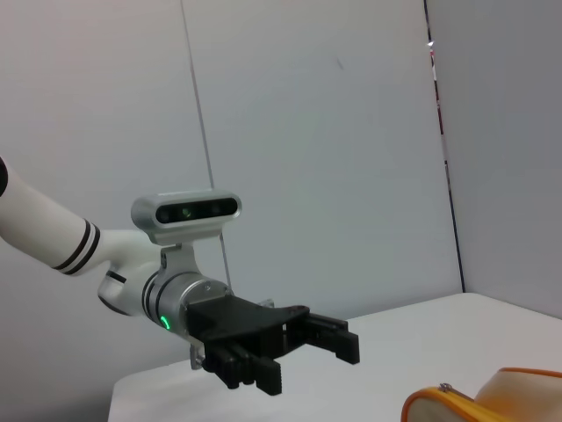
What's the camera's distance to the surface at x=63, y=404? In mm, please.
Its depth is about 803 mm.
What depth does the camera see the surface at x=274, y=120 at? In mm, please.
About 869 mm.
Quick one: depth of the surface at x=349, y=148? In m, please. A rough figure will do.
0.90 m.
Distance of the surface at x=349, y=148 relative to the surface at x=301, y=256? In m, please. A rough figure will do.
Estimated: 0.20 m.
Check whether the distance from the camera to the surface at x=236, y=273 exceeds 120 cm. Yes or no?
No
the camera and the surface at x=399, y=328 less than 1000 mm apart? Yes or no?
Yes
